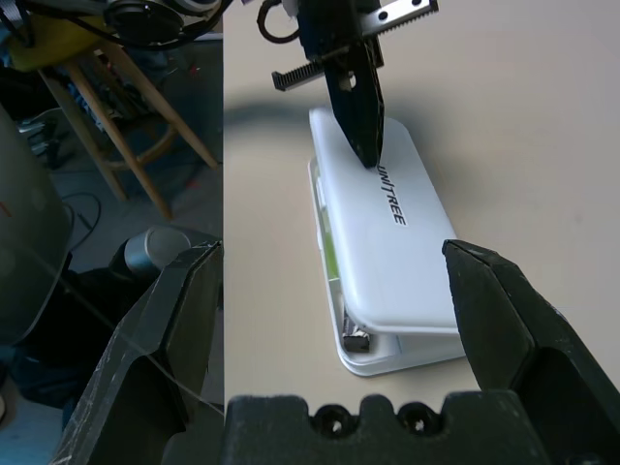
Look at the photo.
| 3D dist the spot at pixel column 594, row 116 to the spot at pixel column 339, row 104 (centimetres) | 22.1 |
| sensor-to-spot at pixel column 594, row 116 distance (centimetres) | 30.6 |
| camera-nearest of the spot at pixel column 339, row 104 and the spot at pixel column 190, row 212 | spot at pixel column 339, row 104 |
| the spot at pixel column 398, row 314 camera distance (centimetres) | 19.6 |
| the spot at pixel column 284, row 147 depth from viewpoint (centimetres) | 37.7 |
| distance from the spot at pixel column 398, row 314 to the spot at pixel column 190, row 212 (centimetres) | 143.6 |
